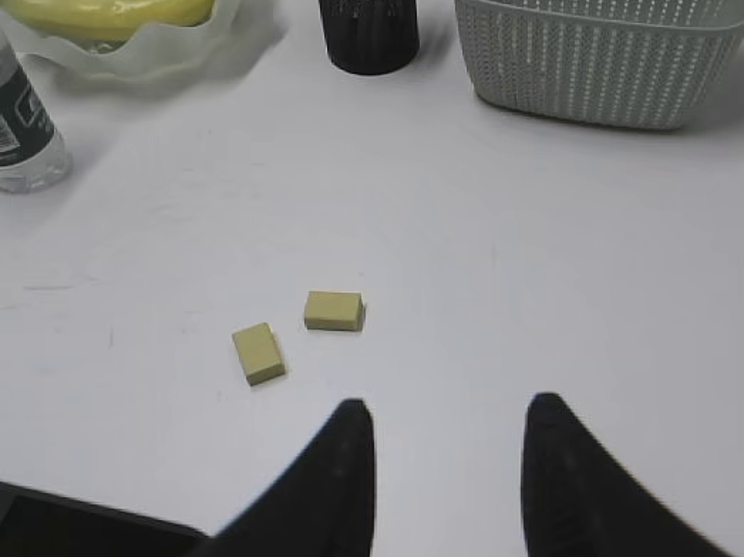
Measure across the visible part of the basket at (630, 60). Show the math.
True size ≈ 17.5 cm
Opposite edges: (465, 61), (727, 61)
Size in pixels = 727 - 465 = 262 px
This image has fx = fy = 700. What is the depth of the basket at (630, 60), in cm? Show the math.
Distance = focal length × true size / size in pixels = 700 × 17.5 / 262 = 46.8 cm
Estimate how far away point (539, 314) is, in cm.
40.7
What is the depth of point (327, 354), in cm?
39.5
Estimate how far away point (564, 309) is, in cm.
40.9
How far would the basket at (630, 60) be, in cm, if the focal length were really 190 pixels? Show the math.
Distance = focal length × true size / size in pixels = 190 × 17.5 / 262 = 12.7 cm
